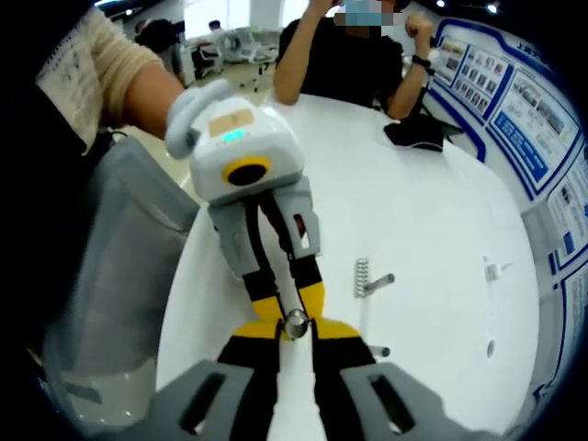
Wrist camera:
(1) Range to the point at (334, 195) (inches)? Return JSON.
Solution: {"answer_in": 12.1}
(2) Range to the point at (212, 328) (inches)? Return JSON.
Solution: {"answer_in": 7.6}
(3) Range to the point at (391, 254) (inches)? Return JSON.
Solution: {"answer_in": 10.4}
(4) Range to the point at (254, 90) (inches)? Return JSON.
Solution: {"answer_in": 83.3}
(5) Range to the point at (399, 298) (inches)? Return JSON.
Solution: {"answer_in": 9.2}
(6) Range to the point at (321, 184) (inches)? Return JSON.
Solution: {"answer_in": 12.5}
